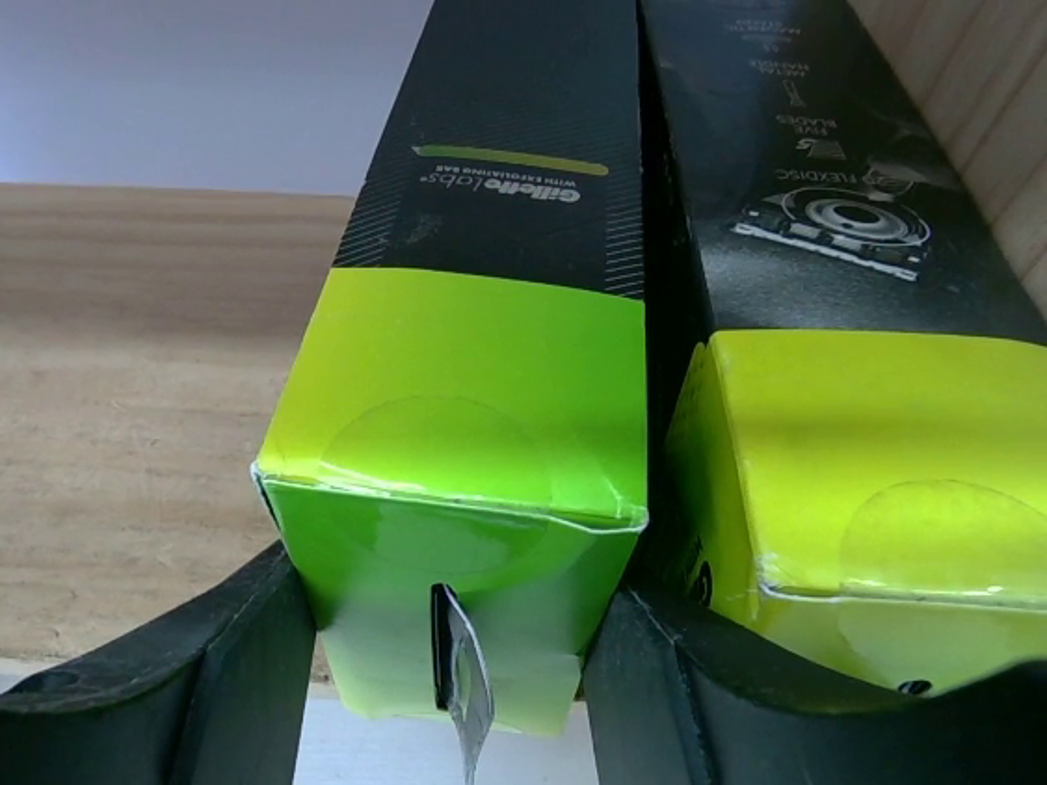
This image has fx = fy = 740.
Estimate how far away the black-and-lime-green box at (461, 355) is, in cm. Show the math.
Actual size ≈ 5.2 cm
Endpoints: (319, 300), (646, 428)
Size in pixels = √((646 - 319)² + (428 - 300)²) = 351 px
Depth = focal length · actual size / size in pixels = 740 · 5.2 / 351 = 11.0 cm
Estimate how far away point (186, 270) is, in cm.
26.7
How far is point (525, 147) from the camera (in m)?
0.14
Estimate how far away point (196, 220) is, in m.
0.28
